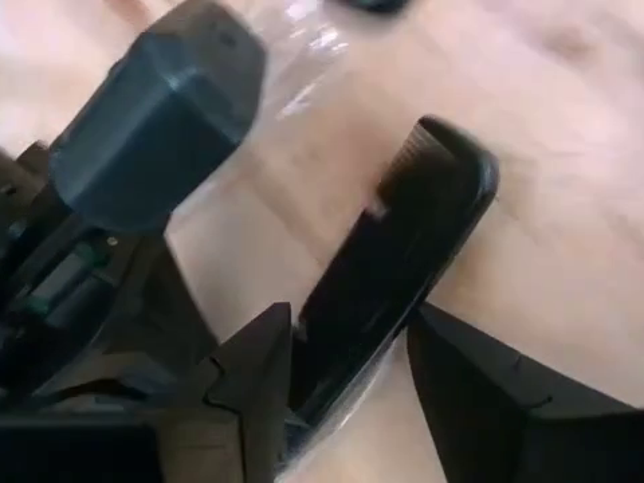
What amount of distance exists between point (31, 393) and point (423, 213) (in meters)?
0.107

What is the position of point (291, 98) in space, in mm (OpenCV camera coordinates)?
(-9, -43, 131)

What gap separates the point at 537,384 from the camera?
0.214 feet

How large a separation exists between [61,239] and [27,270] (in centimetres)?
1.1

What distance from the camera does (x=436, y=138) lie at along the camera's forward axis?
0.096m

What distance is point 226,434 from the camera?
5.1 centimetres

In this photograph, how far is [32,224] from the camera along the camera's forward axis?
103 millimetres

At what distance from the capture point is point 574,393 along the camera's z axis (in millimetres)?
62

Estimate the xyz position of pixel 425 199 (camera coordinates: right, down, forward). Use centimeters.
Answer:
(2.3, -0.9, 9.6)

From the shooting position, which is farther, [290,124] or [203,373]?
[290,124]

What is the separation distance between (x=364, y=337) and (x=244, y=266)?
55mm

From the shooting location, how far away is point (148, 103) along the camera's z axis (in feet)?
0.248

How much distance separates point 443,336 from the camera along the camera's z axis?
84mm

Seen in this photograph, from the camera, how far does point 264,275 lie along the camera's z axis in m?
0.140

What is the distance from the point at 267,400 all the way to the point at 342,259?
0.045 metres

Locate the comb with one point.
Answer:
(405, 230)

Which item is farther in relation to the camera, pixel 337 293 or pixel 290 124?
pixel 290 124

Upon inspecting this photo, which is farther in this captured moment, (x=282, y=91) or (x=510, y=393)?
(x=282, y=91)
